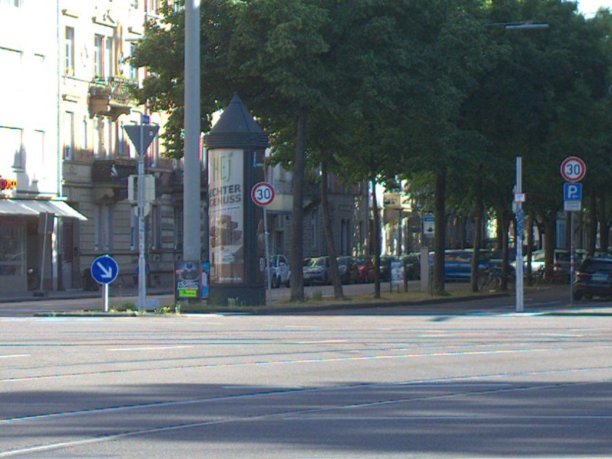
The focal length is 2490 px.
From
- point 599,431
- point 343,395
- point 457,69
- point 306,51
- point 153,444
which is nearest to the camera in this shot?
point 153,444

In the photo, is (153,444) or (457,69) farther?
(457,69)

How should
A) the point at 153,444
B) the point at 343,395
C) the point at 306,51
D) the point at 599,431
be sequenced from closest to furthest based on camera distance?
the point at 153,444 → the point at 599,431 → the point at 343,395 → the point at 306,51

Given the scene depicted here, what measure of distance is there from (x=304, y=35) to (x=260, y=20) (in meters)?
1.42

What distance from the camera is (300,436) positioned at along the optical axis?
17.3 meters

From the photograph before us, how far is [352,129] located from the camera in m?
73.1

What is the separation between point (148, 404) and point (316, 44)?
153 ft

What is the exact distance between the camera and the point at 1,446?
1627 cm

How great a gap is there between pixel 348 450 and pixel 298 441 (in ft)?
1.63

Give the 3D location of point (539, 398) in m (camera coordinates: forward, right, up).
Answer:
(21.18, 1.97, -1.42)

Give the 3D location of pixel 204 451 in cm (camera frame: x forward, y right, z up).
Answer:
(1608, -65, -142)

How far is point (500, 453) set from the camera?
16.3 m

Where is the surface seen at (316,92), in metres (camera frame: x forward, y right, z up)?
(66.42, 0.29, 3.62)

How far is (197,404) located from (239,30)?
47602 millimetres

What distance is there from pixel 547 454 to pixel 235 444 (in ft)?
6.79

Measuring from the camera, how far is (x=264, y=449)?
53.5ft

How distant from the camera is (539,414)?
19.4m

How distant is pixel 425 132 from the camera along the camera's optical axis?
78.7 meters

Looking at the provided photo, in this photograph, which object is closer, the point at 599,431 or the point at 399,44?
the point at 599,431

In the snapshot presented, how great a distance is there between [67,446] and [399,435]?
2569 mm

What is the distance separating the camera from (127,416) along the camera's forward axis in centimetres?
1900

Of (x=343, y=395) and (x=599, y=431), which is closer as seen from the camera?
(x=599, y=431)

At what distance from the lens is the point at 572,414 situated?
19484 millimetres
